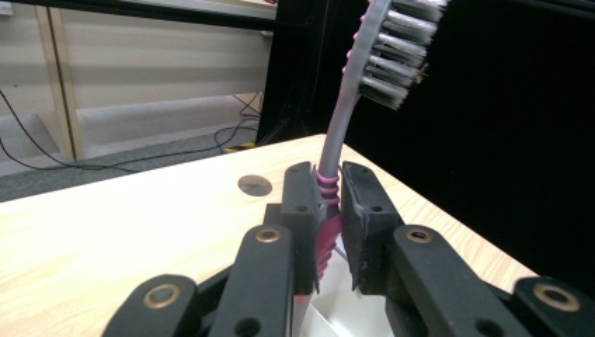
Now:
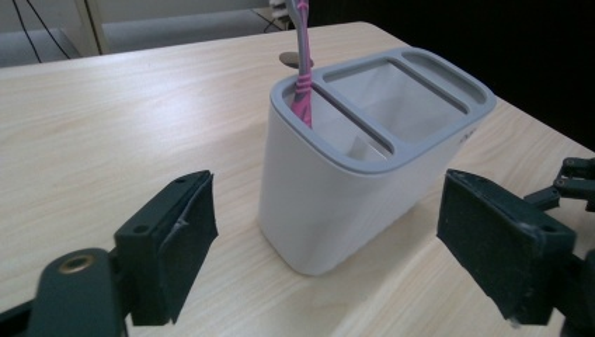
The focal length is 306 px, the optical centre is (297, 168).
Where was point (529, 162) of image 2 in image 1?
hidden
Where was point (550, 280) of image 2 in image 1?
on the gripper
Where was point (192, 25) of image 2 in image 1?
[170, 107]
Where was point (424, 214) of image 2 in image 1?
out of view
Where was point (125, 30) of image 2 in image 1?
[102, 111]
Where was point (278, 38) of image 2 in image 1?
[242, 158]
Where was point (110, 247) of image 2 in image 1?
out of view
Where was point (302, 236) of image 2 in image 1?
out of view
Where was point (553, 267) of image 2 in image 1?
on the gripper
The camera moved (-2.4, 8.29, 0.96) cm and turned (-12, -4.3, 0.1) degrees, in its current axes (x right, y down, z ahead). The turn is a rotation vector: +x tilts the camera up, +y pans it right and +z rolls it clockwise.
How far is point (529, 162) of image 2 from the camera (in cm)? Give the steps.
Match in image 1: hidden, so can't triangulate
Depth by eye ≈ 36.2 cm
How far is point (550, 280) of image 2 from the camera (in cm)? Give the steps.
Match in image 1: it moves with the camera, so can't triangulate
Depth by eye ≈ 6.5 cm
